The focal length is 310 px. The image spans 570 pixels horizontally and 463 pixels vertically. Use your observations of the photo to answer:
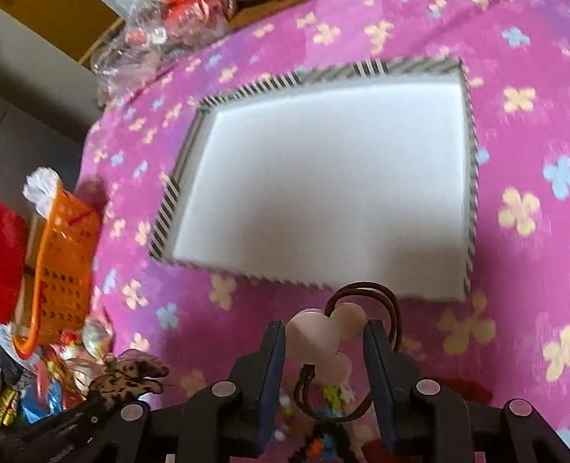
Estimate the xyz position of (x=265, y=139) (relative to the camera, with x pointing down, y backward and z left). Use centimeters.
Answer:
(-10.7, -35.3, 2.4)

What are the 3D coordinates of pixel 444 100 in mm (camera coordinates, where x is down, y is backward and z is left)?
(-134, -258, -154)

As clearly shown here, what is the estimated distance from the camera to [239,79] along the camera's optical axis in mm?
441

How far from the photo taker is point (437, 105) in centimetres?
26.0

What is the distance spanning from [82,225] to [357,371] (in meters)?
0.511

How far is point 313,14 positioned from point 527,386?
56.4 cm

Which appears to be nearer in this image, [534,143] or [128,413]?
[128,413]

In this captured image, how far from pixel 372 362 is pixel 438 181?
0.652 feet

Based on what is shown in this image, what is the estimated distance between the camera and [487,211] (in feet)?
0.696

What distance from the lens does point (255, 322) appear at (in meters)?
0.286

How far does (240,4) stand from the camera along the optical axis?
2.063 ft

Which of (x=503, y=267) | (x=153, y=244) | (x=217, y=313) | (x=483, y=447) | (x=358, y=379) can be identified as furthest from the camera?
(x=153, y=244)

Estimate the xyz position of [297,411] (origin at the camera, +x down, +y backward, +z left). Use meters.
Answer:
(0.152, -0.232, -0.007)

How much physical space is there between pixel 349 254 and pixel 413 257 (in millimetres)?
55

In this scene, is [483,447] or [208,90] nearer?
[483,447]

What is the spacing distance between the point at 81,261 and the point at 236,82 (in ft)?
1.343

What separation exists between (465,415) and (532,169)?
0.796ft

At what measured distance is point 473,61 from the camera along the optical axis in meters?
0.259

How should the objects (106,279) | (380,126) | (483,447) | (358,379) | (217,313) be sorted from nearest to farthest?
1. (483,447)
2. (358,379)
3. (380,126)
4. (217,313)
5. (106,279)

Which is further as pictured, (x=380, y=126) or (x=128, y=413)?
(x=380, y=126)

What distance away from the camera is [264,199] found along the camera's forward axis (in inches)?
12.75

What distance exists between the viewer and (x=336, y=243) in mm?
268

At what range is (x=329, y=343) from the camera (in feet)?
0.390
